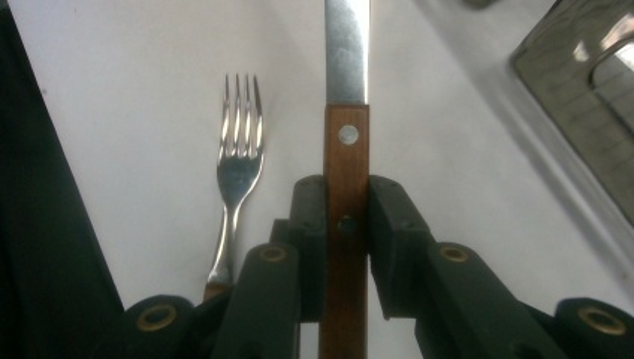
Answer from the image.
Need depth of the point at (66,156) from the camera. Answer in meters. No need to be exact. Close to 0.18 m.
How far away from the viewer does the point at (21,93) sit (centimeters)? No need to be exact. It's roughly 19 cm from the lens.
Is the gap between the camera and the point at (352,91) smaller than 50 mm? no
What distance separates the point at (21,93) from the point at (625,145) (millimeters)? roughly 315 mm
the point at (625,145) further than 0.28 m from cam no
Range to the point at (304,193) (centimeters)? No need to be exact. 9 cm.
